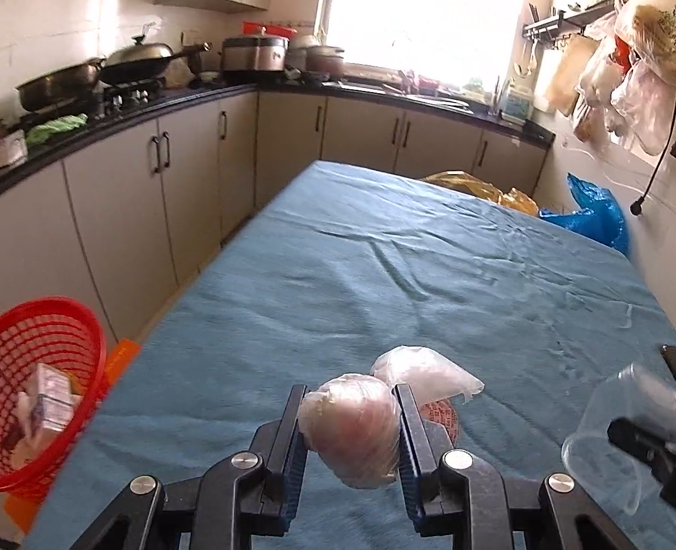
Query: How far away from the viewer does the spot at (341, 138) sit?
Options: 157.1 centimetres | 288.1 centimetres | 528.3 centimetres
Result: 157.1 centimetres
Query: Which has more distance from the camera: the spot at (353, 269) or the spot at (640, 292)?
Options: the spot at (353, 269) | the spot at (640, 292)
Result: the spot at (640, 292)
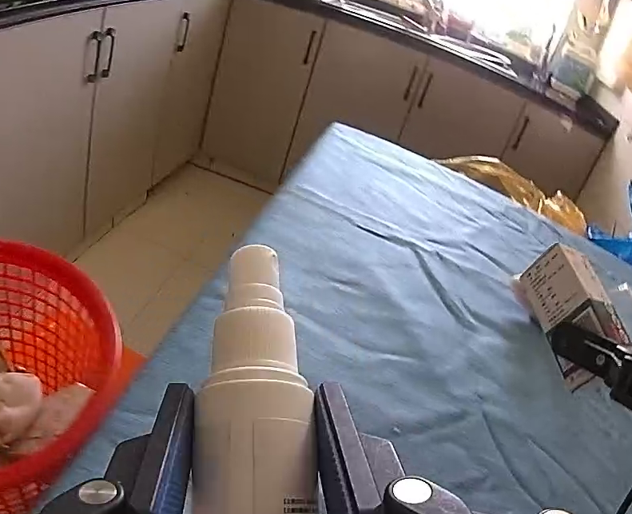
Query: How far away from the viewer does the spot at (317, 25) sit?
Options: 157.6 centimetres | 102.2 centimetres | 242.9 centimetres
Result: 157.6 centimetres
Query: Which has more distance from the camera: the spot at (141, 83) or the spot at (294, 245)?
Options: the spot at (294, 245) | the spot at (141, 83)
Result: the spot at (141, 83)
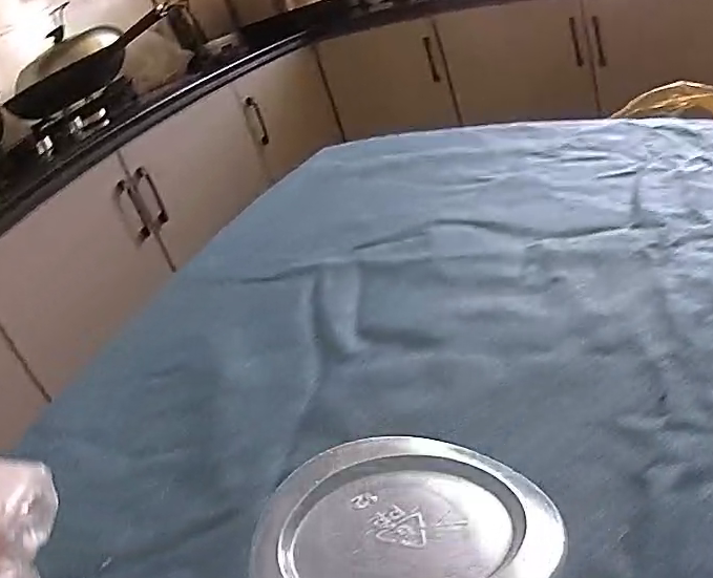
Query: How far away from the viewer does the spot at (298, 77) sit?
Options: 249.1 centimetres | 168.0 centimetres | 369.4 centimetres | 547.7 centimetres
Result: 168.0 centimetres
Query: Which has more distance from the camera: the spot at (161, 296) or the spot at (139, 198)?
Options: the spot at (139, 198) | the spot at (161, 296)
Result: the spot at (139, 198)
